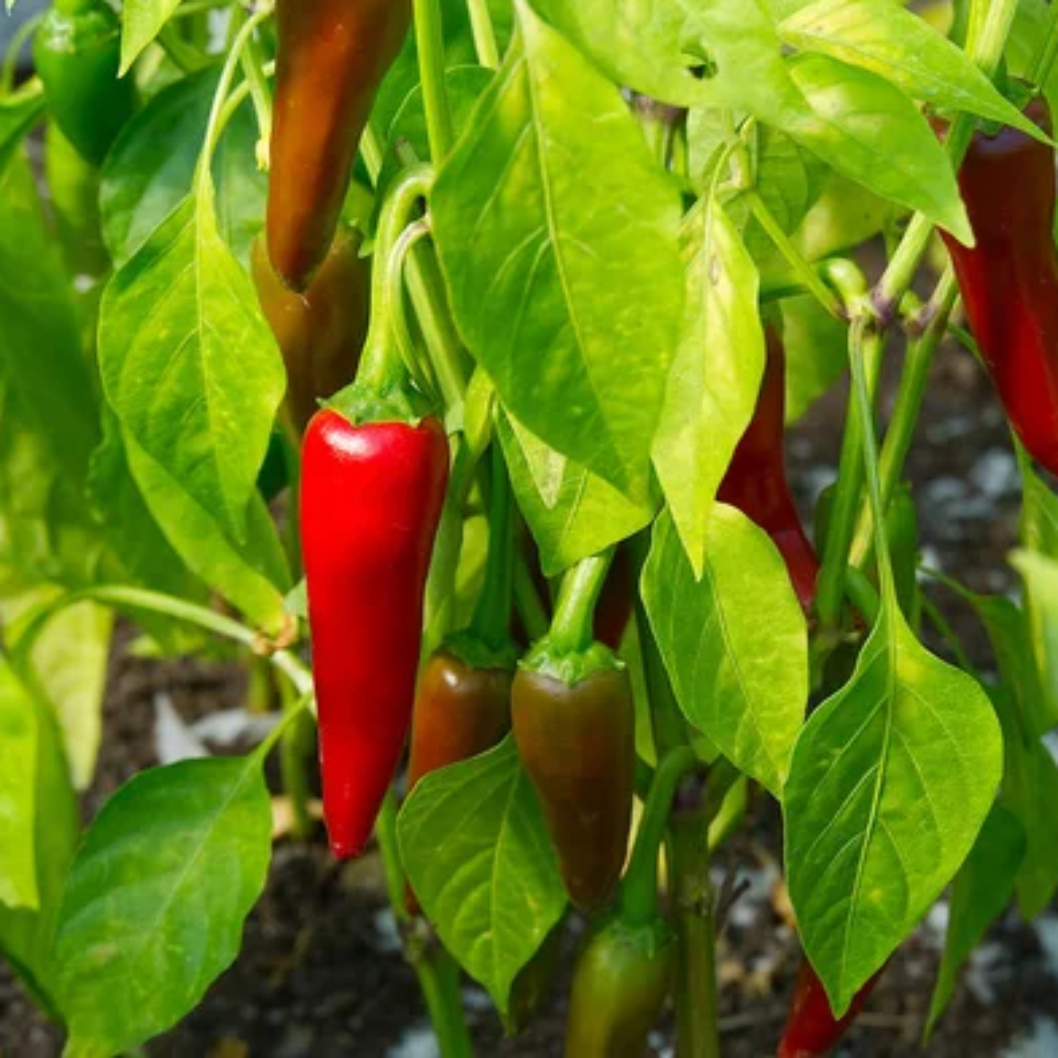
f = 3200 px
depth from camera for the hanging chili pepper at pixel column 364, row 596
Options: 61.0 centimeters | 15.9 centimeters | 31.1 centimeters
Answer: 61.0 centimeters
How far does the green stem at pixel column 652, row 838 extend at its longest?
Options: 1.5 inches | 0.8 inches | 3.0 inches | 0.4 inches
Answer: 1.5 inches
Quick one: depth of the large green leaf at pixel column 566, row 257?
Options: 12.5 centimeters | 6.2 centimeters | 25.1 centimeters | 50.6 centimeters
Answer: 50.6 centimeters
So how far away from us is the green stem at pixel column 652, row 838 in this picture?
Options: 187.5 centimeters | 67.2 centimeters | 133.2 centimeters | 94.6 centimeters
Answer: 67.2 centimeters
